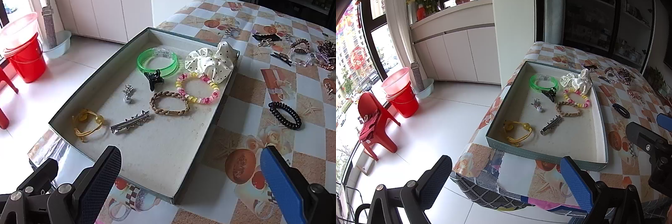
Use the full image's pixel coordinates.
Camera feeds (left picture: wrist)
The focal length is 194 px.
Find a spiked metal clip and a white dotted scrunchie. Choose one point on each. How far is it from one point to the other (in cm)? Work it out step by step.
Spiked metal clip: pixel (130, 122), depth ≈ 26.8 cm
White dotted scrunchie: pixel (213, 62), depth ≈ 31.9 cm
Offset in the image plane ≈ 15.7 cm
Depth offset = 31.9 − 26.8 = 5.1 cm
Total distance = √(offset in the image plane² + depth offset²) = √(15.7² + 5.1²) = 16.5 cm
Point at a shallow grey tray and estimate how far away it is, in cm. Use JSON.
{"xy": [174, 144], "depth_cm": 25.8}
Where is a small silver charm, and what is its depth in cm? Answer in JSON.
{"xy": [129, 93], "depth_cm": 31.0}
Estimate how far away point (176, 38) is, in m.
0.396
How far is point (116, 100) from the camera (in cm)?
30.2
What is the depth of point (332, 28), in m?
0.839
